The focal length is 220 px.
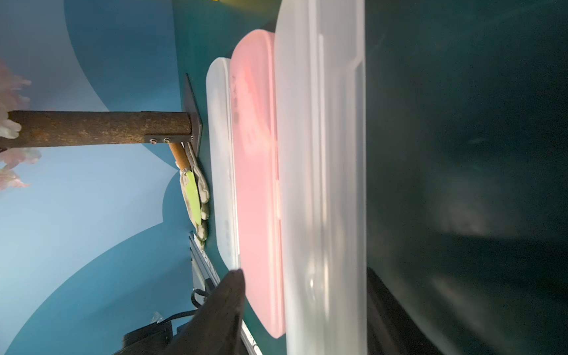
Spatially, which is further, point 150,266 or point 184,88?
point 150,266

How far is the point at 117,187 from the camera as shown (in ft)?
1.815

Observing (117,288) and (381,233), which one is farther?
(117,288)

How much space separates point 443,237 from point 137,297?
0.757 metres

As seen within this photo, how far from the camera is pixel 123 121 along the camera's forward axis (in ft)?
1.221

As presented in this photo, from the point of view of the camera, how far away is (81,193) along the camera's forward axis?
52.5 centimetres

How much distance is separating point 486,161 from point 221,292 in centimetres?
10.1

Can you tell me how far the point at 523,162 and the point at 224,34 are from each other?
274 mm

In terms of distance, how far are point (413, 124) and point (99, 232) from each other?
27.26 inches

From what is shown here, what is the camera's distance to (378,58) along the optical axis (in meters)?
0.094

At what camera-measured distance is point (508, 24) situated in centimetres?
5.8

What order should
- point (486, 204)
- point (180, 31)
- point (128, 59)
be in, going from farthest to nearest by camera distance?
point (128, 59), point (180, 31), point (486, 204)

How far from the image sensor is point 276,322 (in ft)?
0.563

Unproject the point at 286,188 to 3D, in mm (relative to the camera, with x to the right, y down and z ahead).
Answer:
(2, 5, 131)

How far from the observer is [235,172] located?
0.206 metres

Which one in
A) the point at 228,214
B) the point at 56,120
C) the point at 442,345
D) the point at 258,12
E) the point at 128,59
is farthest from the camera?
the point at 128,59

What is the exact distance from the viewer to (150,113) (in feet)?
1.298

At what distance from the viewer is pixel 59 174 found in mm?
498

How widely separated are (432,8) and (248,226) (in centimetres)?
17.3

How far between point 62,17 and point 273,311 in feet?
2.153

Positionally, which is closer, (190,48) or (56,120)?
(56,120)

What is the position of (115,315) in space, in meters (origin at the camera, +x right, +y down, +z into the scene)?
(-0.427, 0.324, 0.619)

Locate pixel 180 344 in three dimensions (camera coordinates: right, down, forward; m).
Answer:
(-0.028, 0.042, 0.066)
